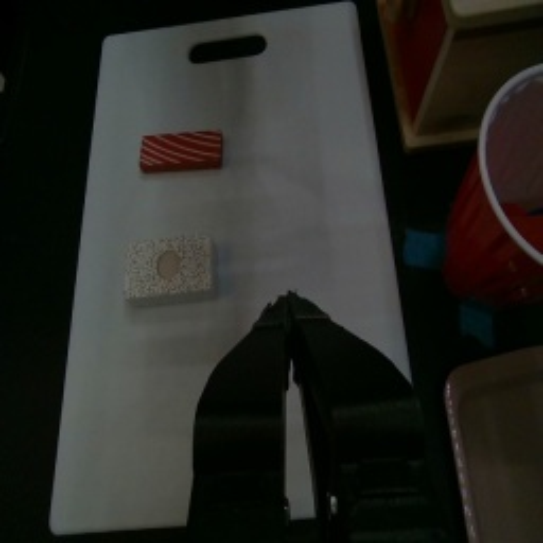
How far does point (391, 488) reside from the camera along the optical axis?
0.069m

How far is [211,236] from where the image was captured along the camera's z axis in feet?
0.927

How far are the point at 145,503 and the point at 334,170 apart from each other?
0.803ft

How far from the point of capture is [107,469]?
237 millimetres

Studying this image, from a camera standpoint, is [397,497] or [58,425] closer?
[397,497]

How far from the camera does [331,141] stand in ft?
0.995

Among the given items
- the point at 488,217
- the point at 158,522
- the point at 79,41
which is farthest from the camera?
the point at 79,41

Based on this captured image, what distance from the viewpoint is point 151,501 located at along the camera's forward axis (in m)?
0.230

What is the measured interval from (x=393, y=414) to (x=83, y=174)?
326mm

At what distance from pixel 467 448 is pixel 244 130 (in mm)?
264

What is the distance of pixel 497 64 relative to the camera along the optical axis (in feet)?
0.774

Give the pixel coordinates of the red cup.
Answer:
(505, 204)

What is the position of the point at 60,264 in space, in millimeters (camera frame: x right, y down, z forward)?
(-183, -4, 285)

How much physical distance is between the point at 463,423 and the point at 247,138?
0.247 metres

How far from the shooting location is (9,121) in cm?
33.3

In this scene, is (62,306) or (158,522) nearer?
(158,522)

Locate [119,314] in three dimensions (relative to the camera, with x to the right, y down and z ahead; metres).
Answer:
(-0.124, 0.027, 0.268)

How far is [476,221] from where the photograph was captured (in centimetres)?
19.0
